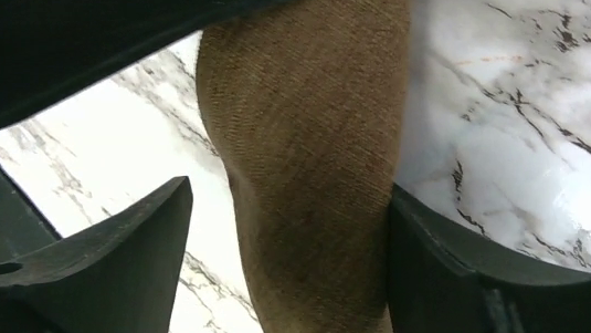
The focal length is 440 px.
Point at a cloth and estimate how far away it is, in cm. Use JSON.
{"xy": [301, 80], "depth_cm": 10.8}
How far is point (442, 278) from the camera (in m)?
0.079
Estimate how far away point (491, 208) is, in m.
0.134
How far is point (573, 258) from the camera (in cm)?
12.7
